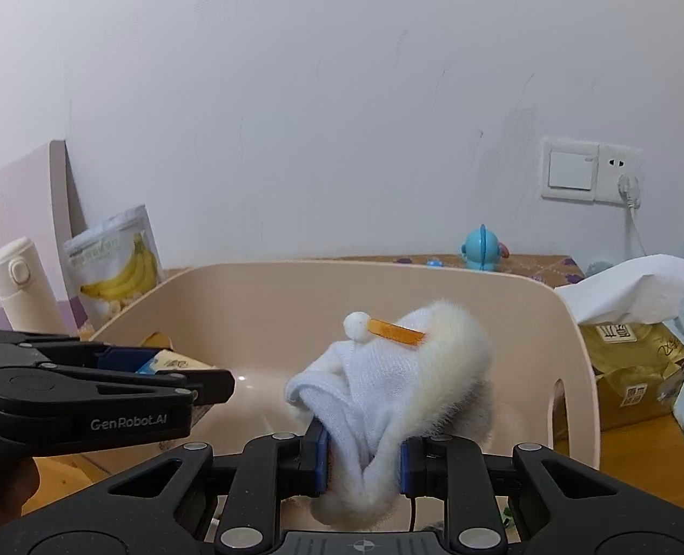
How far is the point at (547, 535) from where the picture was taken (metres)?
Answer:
Roughly 0.049m.
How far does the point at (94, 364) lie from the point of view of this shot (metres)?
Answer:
Roughly 0.196m.
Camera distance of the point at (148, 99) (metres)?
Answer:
Roughly 0.546m.
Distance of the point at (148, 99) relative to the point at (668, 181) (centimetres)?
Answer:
Roughly 82.3cm.
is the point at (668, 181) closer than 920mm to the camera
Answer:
Yes.
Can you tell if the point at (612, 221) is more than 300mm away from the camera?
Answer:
Yes.
